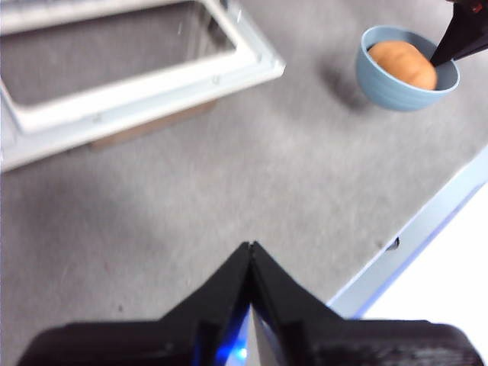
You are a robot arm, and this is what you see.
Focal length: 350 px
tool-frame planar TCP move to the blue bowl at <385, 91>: right: 15 cm and up: 3 cm
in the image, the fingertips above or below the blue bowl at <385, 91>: below
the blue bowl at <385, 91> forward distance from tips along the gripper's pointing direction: 30 cm
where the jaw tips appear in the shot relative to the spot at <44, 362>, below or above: above
